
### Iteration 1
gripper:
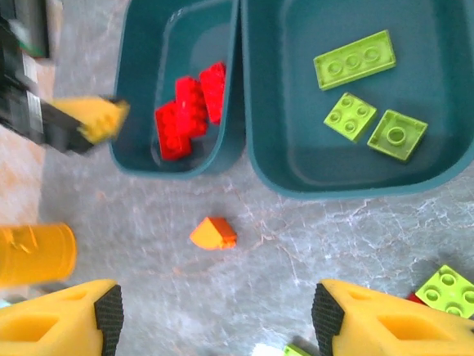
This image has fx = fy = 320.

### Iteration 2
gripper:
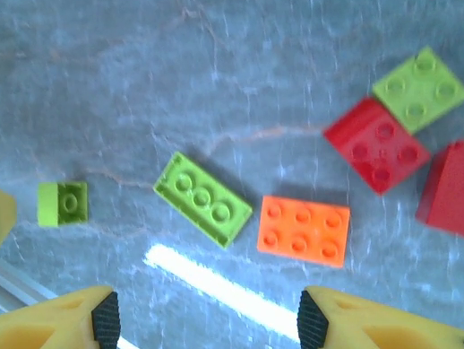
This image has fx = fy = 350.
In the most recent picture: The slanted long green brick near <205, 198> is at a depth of 9.0 inches.
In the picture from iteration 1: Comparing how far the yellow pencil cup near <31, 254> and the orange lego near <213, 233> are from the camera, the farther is the yellow pencil cup.
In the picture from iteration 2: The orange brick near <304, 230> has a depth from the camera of 7.6 inches.
